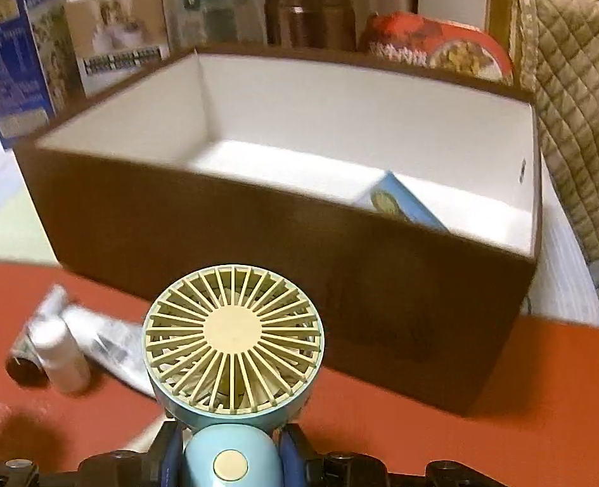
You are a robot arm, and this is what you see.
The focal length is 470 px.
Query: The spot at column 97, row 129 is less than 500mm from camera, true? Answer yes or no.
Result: yes
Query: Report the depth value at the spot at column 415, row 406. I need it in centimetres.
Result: approx. 26.3cm
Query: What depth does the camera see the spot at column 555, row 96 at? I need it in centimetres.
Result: approx. 57.5cm
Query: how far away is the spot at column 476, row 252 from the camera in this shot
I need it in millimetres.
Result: approx. 191mm
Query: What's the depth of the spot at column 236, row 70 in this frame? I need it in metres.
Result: approx. 0.466m
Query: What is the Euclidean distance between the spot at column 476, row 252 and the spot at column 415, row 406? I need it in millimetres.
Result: approx. 117mm
